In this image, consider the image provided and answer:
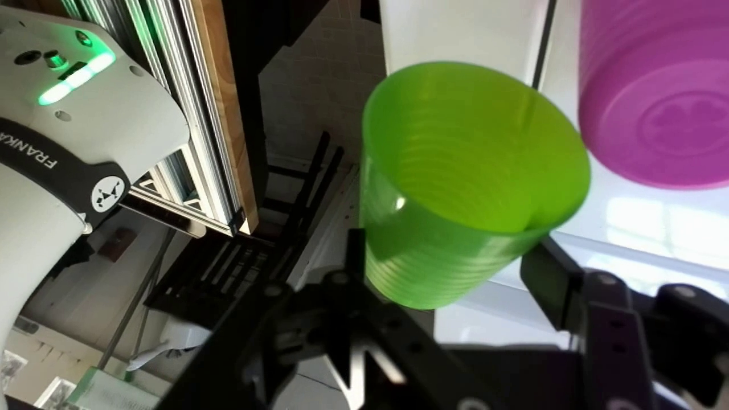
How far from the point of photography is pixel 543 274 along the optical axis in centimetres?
14.5

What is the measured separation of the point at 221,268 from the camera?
1.521 metres

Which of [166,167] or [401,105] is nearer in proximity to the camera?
[401,105]

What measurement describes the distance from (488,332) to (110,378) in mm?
1323

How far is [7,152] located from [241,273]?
1204 mm

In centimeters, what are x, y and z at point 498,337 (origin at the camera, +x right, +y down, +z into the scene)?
(14.9, 15.0, 47.8)

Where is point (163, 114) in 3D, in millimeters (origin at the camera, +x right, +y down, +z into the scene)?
(-211, -96, 433)

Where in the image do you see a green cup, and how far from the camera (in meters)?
(472, 176), 0.180 meters

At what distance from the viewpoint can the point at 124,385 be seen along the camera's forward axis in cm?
131.8

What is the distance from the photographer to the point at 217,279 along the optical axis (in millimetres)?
1499

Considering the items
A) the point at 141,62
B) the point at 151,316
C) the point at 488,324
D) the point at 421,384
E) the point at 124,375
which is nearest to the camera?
the point at 421,384

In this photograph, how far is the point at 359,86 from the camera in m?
1.520

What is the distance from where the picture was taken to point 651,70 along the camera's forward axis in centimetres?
12.6

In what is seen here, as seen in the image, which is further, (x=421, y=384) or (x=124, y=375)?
(x=124, y=375)

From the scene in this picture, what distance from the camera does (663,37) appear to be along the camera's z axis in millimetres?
125

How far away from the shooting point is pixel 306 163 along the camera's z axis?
186.9 centimetres

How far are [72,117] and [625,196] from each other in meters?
0.443

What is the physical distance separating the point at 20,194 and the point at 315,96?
1.363 meters
